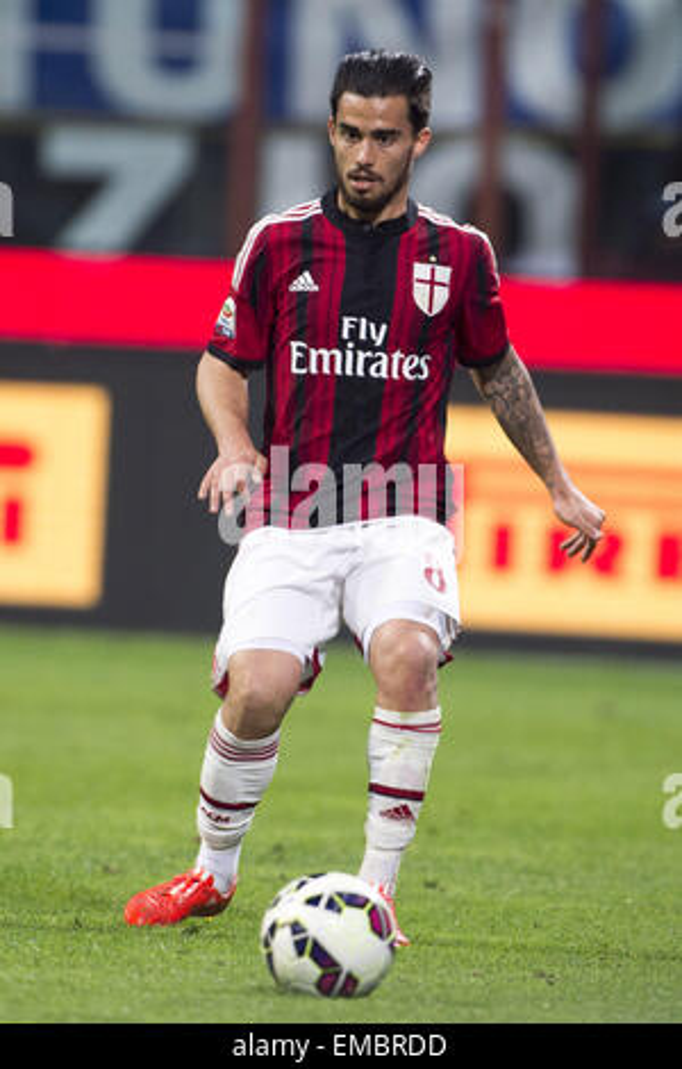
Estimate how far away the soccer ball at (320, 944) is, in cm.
948.4
